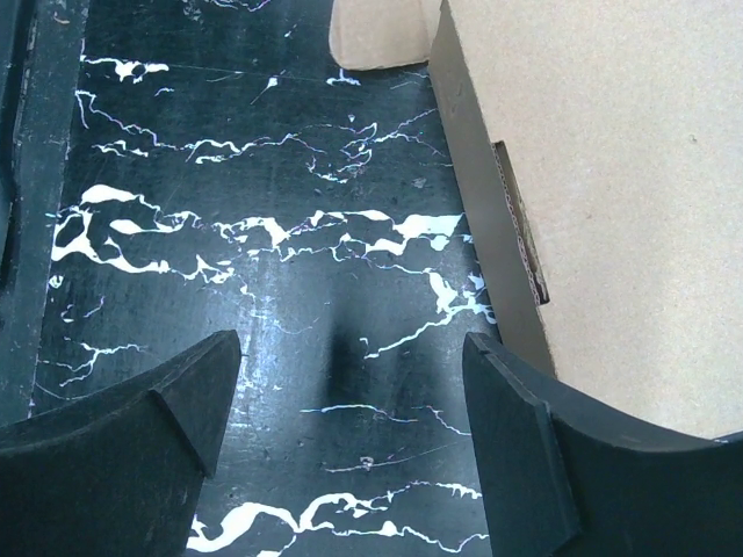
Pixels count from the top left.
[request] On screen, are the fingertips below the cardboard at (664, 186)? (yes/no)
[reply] Yes.
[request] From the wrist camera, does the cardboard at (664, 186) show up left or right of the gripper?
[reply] Right.
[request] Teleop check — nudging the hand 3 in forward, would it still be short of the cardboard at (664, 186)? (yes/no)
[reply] No.
